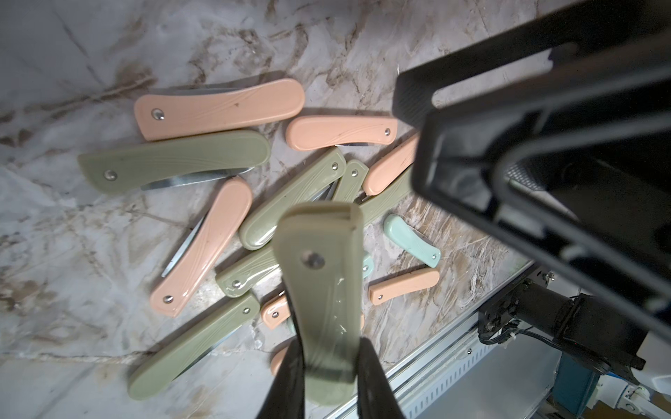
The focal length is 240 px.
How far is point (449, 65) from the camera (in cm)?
8.6
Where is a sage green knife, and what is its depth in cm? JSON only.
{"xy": [325, 170], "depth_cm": 18.1}
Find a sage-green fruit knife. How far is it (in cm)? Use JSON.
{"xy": [206, 157], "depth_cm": 14.4}
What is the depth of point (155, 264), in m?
0.154
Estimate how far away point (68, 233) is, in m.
0.131
